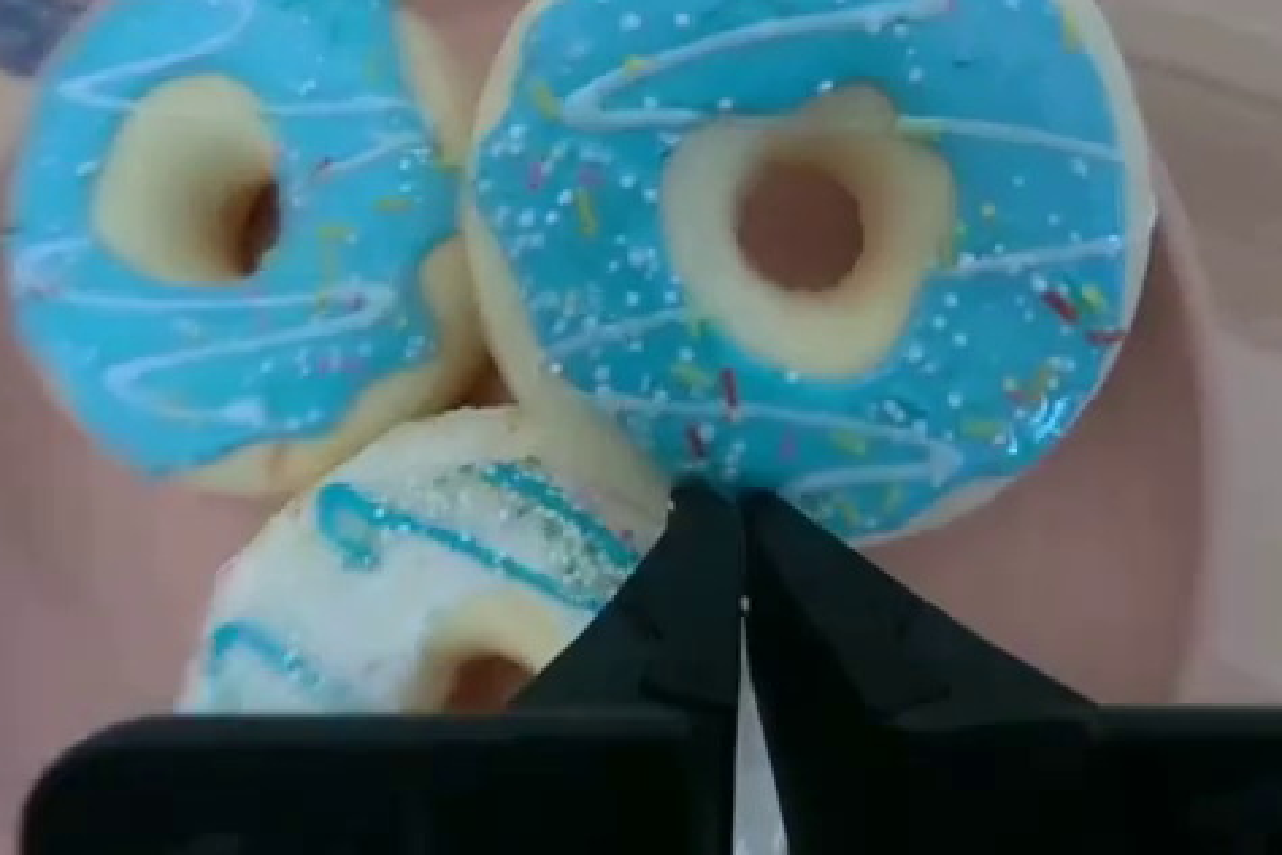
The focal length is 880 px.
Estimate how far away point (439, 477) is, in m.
0.11
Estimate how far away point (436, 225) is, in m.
0.12
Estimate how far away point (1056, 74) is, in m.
0.10
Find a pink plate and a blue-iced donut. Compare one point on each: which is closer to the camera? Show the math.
Pink plate: at (74, 556), depth ~ 16.5 cm
Blue-iced donut: at (850, 31), depth ~ 9.8 cm
Depths: 9.8 < 16.5
Closer to the camera: blue-iced donut
